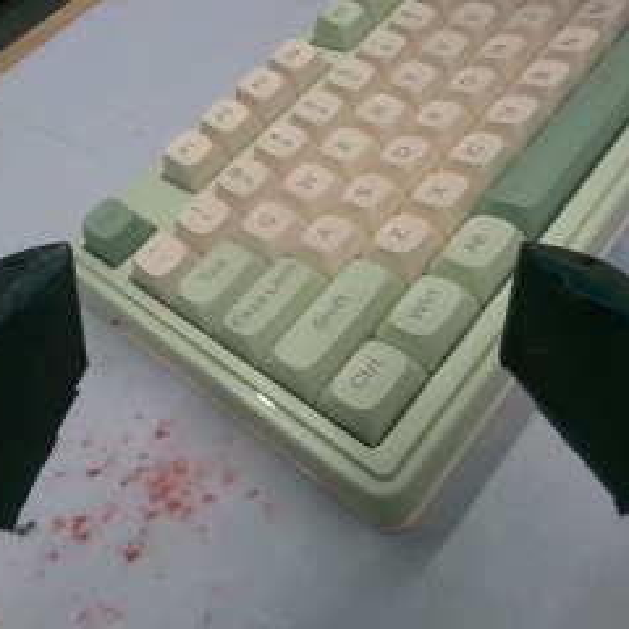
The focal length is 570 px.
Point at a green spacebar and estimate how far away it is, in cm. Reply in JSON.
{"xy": [535, 187], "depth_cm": 15.3}
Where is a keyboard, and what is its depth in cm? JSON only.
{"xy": [446, 129], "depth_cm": 17.4}
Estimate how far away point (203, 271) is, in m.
0.166
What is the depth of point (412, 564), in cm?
13.3
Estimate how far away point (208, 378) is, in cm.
15.7
